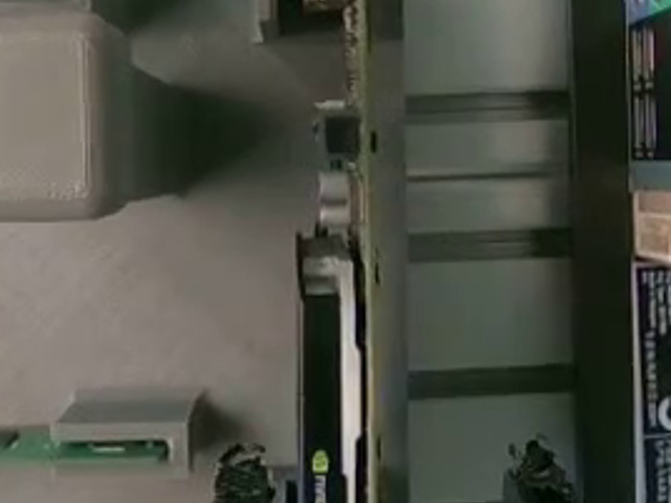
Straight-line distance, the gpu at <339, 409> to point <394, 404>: 3 in.
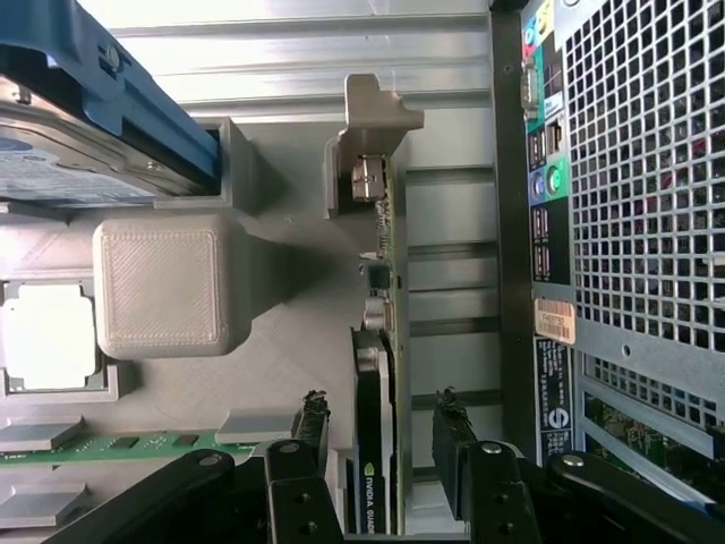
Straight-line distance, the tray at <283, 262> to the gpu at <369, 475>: 4 in.
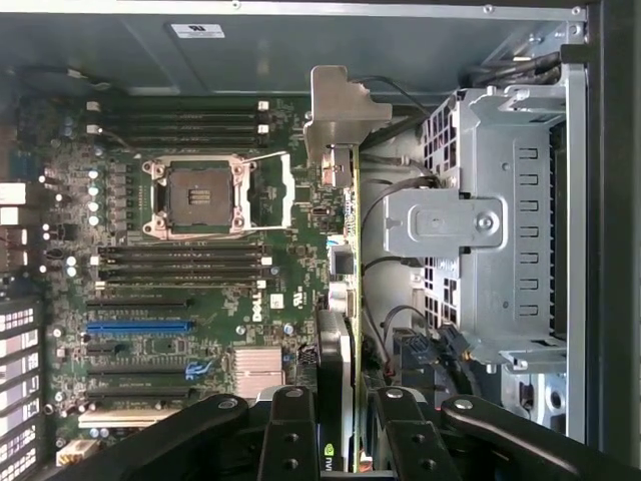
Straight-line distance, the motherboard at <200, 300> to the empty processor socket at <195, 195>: 4 in.
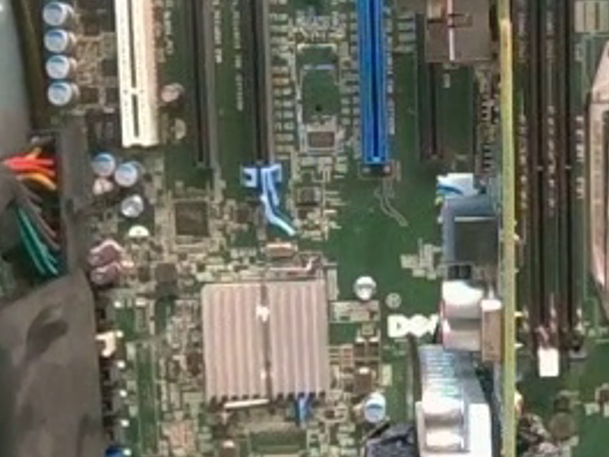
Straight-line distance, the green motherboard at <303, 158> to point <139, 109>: 2 in.
